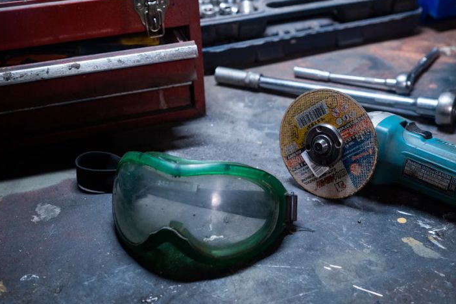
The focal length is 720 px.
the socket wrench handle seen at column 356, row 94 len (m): 0.30
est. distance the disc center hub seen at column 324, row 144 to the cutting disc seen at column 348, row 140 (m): 0.03
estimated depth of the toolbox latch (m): 0.86
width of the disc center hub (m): 0.05
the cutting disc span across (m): 0.12
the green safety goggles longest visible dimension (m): 0.19
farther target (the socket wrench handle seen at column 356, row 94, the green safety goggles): socket wrench handle
